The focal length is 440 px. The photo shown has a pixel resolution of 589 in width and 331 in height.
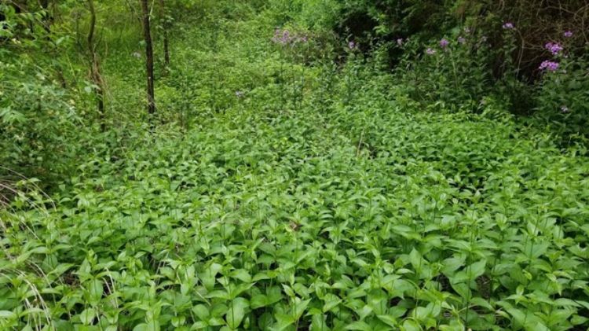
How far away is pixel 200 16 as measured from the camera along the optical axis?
12508 mm

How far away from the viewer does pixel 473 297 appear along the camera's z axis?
1.99m

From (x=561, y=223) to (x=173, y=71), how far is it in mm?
6687

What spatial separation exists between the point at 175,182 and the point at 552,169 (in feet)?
9.35

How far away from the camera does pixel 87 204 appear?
2.70 m

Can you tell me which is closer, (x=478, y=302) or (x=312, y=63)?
(x=478, y=302)

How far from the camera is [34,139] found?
3533 millimetres

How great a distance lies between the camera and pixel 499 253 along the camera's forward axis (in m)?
2.24

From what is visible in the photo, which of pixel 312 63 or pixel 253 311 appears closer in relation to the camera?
pixel 253 311

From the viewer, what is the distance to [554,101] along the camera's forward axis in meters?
4.88

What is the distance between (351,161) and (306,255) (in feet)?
5.55

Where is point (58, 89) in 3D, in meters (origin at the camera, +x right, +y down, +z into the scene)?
(-2.13, -0.69, 3.95)

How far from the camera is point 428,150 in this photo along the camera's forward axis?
401 cm

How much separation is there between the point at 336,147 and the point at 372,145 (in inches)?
20.5

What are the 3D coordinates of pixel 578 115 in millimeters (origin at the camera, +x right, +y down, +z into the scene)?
(2983, -520, 4590)

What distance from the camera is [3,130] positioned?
3482 mm

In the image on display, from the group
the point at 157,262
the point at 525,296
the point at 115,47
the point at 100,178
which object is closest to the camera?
the point at 525,296

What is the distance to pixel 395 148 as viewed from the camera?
4113 mm

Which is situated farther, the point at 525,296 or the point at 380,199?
the point at 380,199

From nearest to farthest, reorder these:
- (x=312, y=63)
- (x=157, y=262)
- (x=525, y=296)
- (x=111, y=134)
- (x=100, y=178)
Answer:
(x=525, y=296) < (x=157, y=262) < (x=100, y=178) < (x=111, y=134) < (x=312, y=63)

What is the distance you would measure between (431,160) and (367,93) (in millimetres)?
2294

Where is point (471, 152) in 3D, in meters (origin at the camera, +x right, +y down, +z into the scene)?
(1.56, -0.12, 3.86)

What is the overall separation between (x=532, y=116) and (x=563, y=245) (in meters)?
3.36
